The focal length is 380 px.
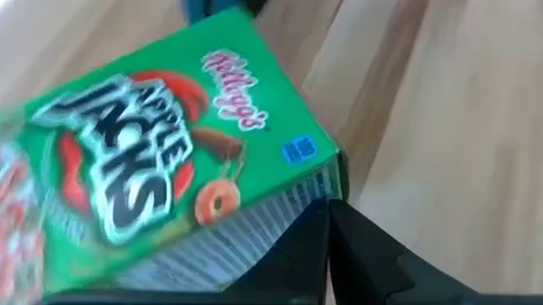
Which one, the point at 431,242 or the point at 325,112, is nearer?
the point at 431,242

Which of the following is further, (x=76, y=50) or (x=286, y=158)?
(x=76, y=50)

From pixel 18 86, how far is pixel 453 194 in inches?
8.24

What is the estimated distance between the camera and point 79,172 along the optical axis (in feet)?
0.35

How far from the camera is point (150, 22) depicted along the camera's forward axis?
205mm

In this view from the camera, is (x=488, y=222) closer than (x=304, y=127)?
No

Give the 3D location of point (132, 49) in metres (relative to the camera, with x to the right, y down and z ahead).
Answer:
(-0.071, -0.053, 0.197)

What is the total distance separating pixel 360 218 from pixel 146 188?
0.06 meters

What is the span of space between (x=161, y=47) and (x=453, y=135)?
0.419ft

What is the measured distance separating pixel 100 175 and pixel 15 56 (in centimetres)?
13.7

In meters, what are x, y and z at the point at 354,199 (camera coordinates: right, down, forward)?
(0.035, 0.020, 0.156)

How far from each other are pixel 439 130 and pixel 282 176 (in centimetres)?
10.4

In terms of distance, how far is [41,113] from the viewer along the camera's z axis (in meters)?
0.12

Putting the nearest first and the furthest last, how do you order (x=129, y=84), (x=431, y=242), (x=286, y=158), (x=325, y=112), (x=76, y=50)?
(x=286, y=158)
(x=129, y=84)
(x=431, y=242)
(x=325, y=112)
(x=76, y=50)

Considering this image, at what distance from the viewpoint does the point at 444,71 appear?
180 millimetres

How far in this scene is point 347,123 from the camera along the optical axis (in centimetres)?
17.1

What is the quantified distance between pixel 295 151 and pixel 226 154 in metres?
0.02

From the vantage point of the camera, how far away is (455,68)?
0.18 m

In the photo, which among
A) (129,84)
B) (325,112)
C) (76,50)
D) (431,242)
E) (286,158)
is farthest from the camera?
(76,50)

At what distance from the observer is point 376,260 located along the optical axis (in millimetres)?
68

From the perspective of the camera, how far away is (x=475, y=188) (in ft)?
0.51

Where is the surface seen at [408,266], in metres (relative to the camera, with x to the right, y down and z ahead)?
(0.024, 0.020, 0.065)

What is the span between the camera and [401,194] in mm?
155
